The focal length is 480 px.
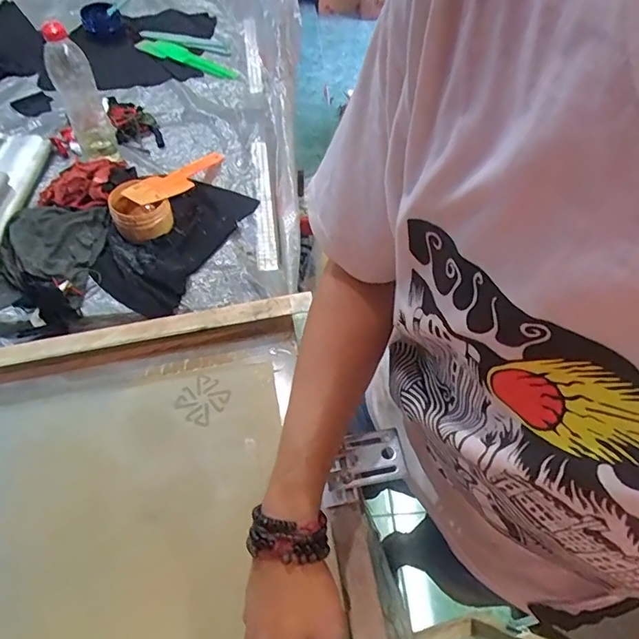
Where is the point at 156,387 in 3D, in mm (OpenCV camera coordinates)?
(-202, 84, 588)

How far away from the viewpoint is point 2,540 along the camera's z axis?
1.597 ft

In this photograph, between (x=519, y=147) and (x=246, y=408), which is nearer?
(x=519, y=147)

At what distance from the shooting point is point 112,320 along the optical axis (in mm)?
699

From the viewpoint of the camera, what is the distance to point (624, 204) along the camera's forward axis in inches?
7.43

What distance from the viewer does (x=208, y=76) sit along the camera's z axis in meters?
1.05

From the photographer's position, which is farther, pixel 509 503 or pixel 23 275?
pixel 23 275

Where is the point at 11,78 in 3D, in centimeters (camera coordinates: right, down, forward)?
(-64.5, -50.3, 99.4)

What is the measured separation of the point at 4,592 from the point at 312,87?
2.63 metres

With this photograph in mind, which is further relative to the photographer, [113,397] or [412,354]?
[113,397]

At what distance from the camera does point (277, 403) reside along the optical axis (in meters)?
0.58

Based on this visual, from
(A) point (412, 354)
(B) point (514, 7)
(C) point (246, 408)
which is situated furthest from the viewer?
(C) point (246, 408)

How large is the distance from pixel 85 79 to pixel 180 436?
2.000ft

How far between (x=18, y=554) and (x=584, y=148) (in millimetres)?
585

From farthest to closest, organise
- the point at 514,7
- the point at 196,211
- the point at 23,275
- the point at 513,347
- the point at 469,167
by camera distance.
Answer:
the point at 196,211, the point at 23,275, the point at 513,347, the point at 469,167, the point at 514,7

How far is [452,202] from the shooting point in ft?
0.85

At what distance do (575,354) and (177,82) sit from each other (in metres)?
1.03

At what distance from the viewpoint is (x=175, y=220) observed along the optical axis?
30.75 inches

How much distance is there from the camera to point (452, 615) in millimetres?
1227

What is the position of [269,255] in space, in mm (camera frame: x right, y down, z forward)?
(-81, -105, 774)

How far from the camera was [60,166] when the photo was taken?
866 mm

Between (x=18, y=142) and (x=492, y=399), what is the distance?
94.1 centimetres

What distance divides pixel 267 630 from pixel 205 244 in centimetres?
55.8
